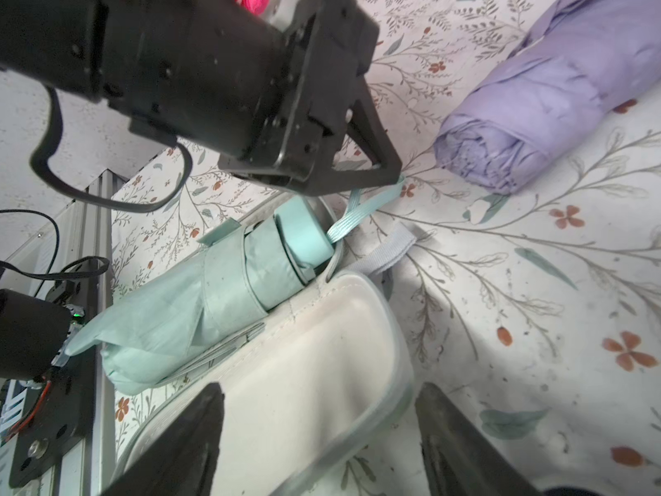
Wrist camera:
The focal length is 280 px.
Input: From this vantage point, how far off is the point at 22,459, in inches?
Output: around 8.2 inches
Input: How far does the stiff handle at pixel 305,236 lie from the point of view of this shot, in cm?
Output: around 16.1 centimetres
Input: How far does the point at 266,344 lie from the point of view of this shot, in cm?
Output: around 16.5 centimetres
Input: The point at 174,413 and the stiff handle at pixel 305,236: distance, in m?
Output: around 0.137 metres
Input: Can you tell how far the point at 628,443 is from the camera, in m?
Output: around 0.107 metres
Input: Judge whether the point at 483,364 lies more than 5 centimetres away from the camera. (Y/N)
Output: Y
